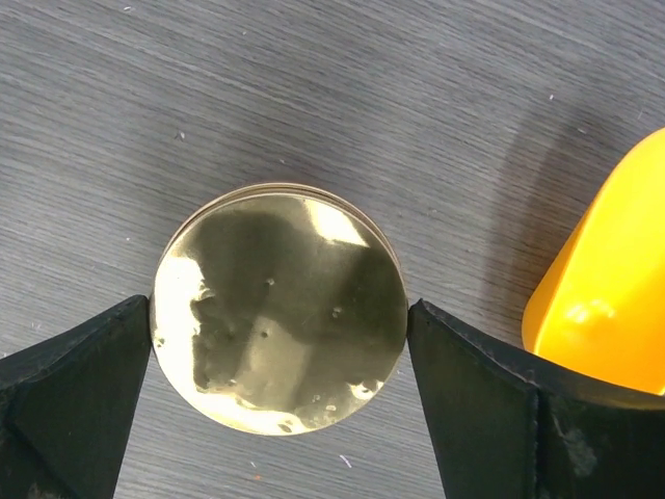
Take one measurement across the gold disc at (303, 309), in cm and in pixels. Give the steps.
Actual size ≈ 8.1 cm
Edges: (152, 309), (406, 309)
Size in the image = 406 - 152 = 254 px
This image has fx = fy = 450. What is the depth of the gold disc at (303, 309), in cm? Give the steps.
Distance from the camera = focal length * actual size / size in the image = 450 * 8.1 / 254 = 14.4 cm
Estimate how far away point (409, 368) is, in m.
0.226
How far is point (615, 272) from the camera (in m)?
0.185
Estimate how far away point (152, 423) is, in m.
0.227
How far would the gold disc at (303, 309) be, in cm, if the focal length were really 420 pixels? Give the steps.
Distance from the camera = focal length * actual size / size in the image = 420 * 8.1 / 254 = 13.4 cm
